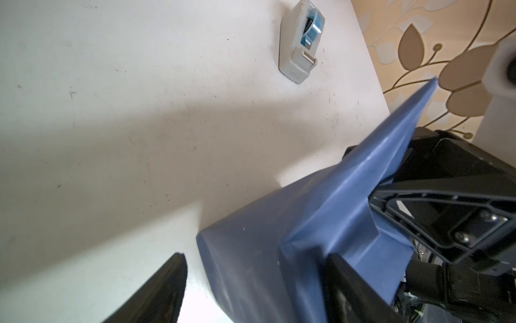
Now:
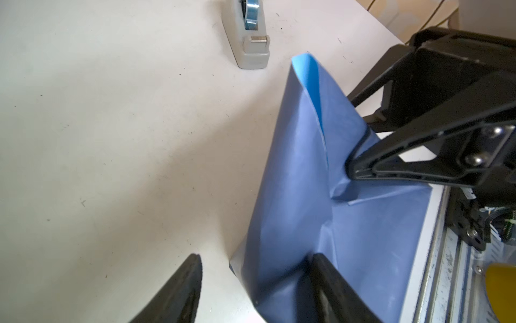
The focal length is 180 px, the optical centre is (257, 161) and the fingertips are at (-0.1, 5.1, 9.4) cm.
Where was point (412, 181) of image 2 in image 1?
[406, 233]
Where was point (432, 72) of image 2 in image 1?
[446, 158]
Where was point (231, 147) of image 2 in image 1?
[244, 131]
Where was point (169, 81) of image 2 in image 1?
[216, 39]
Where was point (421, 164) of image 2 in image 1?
[418, 223]
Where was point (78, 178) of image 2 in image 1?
[80, 66]
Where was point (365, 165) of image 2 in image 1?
[384, 195]
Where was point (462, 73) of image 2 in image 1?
[474, 168]
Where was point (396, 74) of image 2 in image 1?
[417, 146]
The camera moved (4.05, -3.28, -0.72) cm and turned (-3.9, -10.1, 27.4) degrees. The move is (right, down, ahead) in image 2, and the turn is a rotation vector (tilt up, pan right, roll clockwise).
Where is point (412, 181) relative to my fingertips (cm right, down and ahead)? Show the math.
Same point in image 1: (406, 233)
Lens distortion: small
Corrected for the turn = (406, 233) rotated by (3.9, 10.1, -27.4) degrees = (484, 134)
Parallax in x = 484 - 412 = 72 px
Pixels from centre = 484 - 257 = 227 px
Depth = (focal length × move right - pixels from centre × move ahead) / parallax = (180 × 4.05 - 227 × (-0.72)) / 72 = (729 - (-163.44)) / 72 = 892.44 / 72 = 12.4 cm
Right of the camera = (x - centre x) × depth / focal length = (412 - 257) × 12.4 / 180 = 10.7 cm
Down from the camera = (y - centre y) × depth / focal length = (181 - 161) × 12.4 / 180 = 1.4 cm
Offset = (right, down, depth) - fingertips = (10.7, 1.4, 12.4) - (-0.1, 5.1, 9.4) = (10.8, -3.7, 3.0) cm
Would the fingertips close on that exact spot? no
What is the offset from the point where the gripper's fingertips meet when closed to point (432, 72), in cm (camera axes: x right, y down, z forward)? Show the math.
Same point in image 1: (446, 158)
Lens distortion: small
Corrected for the turn = (446, 158) rotated by (3.9, 10.1, -27.4) degrees = (499, 25)
Parallax in x = 499 - 432 = 67 px
Pixels from centre = 499 - 257 = 242 px
Depth = (focal length × move right - pixels from centre × move ahead) / parallax = (180 × 4.05 - 242 × (-0.72)) / 67 = (729 - (-174.24)) / 67 = 903.24 / 67 = 13.5 cm
Right of the camera ≈ 13.2 cm
Down from the camera ≈ -6.3 cm
Offset = (right, down, depth) - fingertips = (13.2, -6.3, 13.5) - (-0.1, 5.1, 9.4) = (13.3, -11.4, 4.1) cm
Would the fingertips close on that exact spot? no
